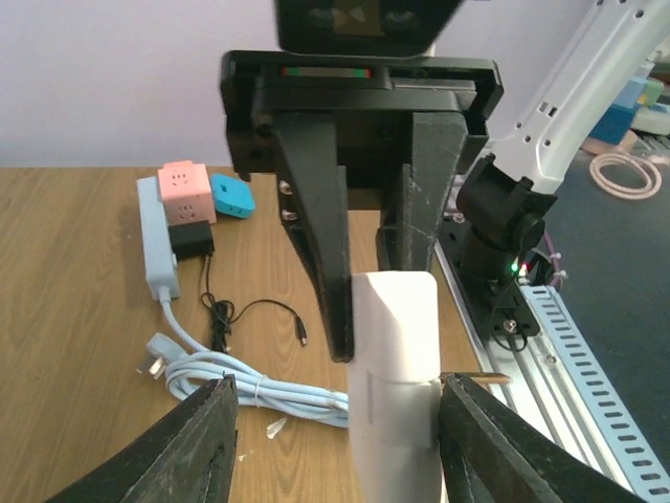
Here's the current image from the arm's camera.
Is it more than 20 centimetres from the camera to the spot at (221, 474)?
no
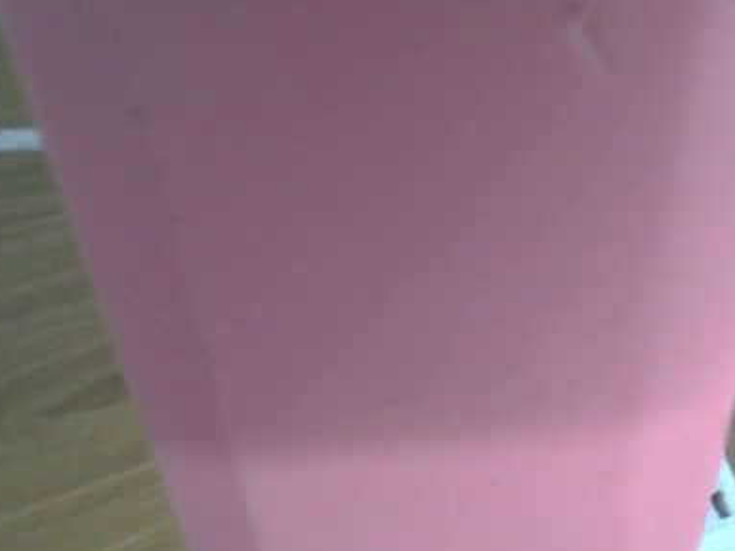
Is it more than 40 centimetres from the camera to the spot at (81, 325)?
no
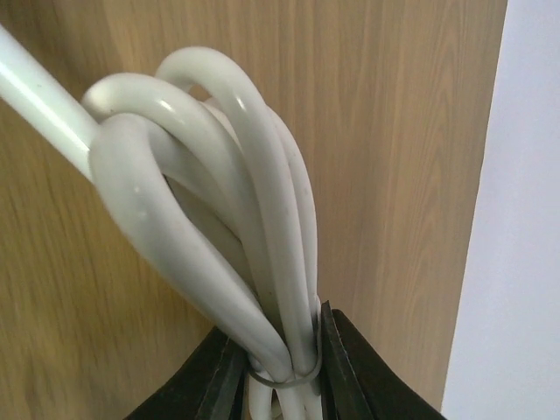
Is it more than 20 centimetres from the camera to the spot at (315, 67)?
no
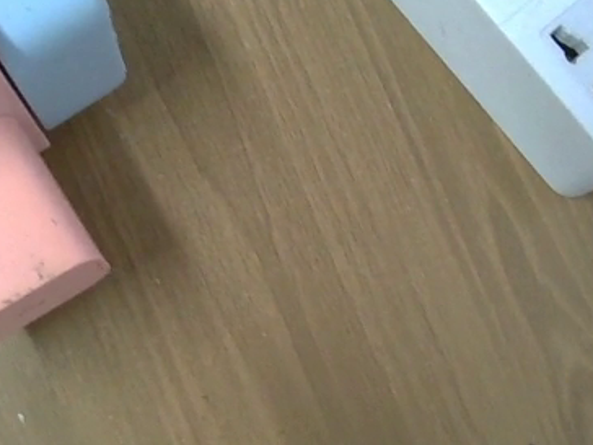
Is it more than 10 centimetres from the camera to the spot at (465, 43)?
yes
